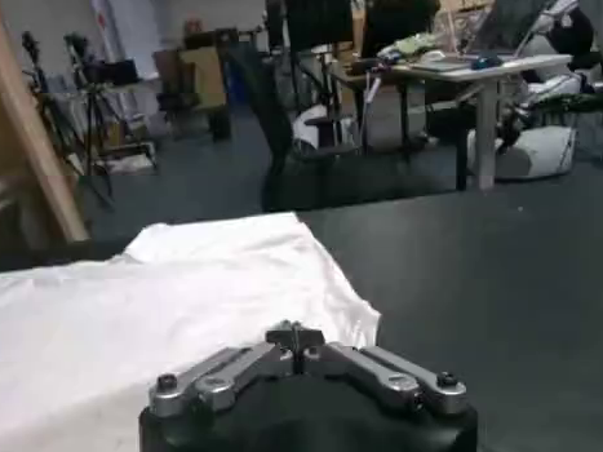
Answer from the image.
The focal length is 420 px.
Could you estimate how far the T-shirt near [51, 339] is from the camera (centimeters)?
33.2 cm.
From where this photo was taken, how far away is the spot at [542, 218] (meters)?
0.410 m.
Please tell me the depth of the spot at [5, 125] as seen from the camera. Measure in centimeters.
126.5 cm.
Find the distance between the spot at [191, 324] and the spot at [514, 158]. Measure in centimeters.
245.4 cm.
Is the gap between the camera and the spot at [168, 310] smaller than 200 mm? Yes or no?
No.
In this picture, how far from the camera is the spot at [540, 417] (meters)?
0.215 m.
